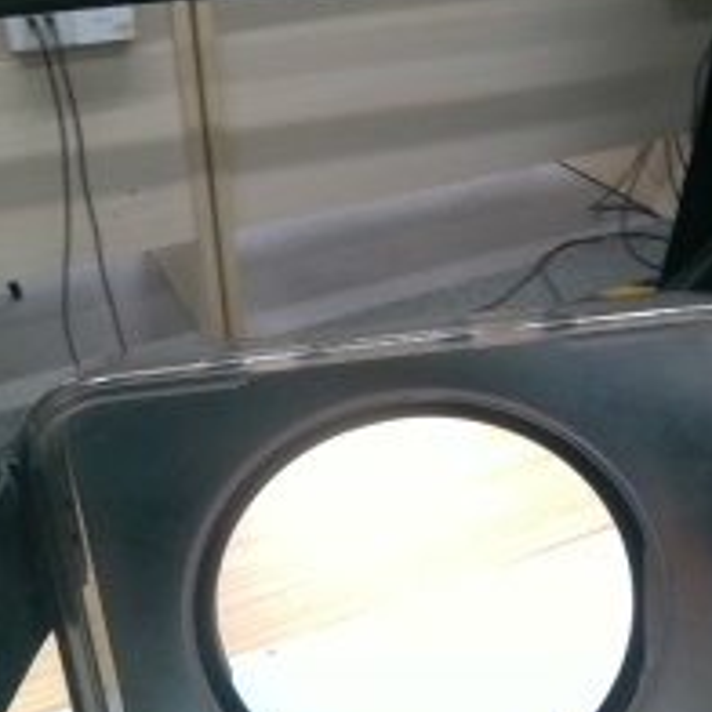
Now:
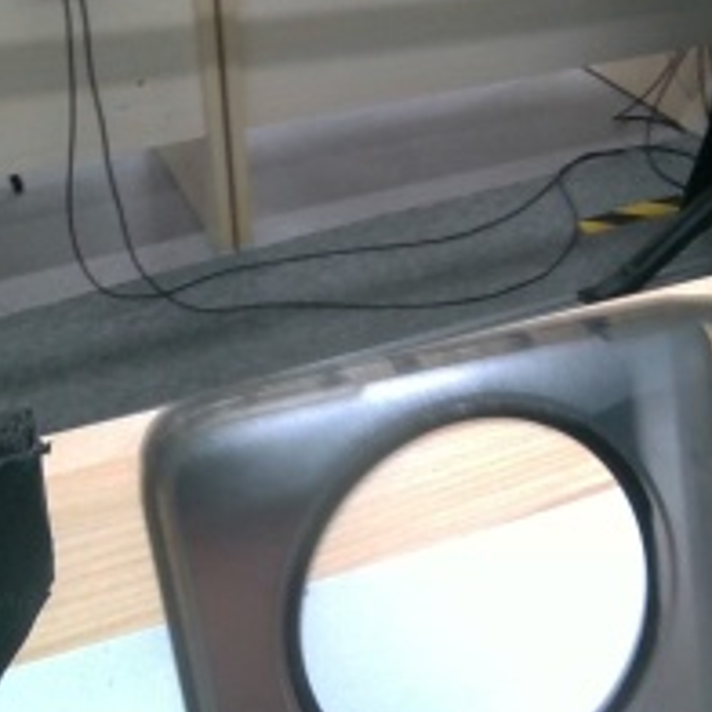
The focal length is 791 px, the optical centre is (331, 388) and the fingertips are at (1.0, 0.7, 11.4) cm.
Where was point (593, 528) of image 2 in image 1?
[582, 568]
